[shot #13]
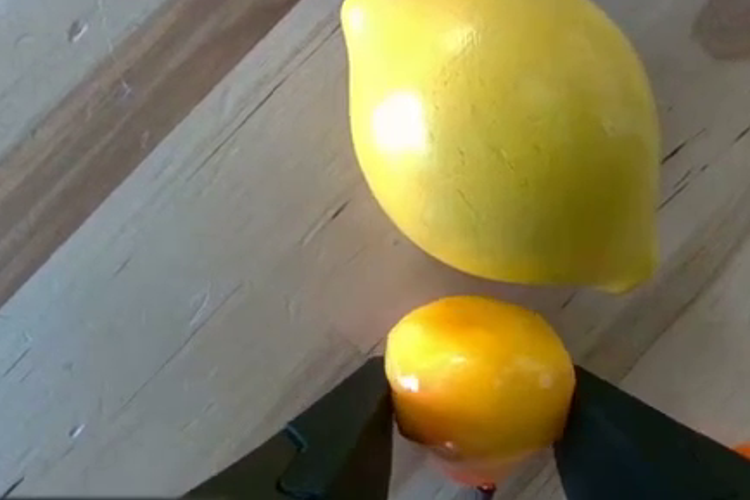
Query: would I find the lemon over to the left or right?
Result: Right.
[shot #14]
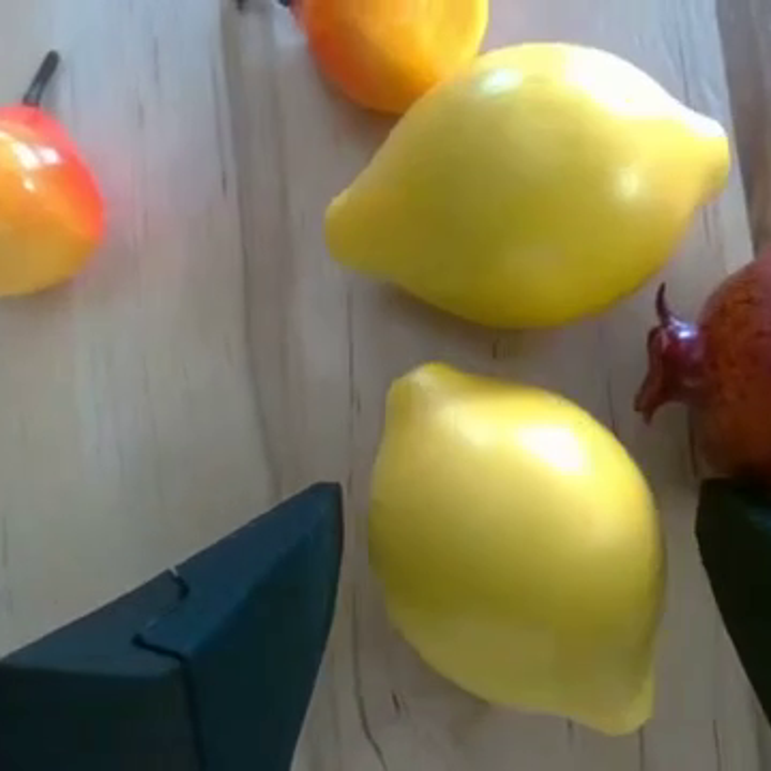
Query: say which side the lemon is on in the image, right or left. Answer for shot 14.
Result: Right.
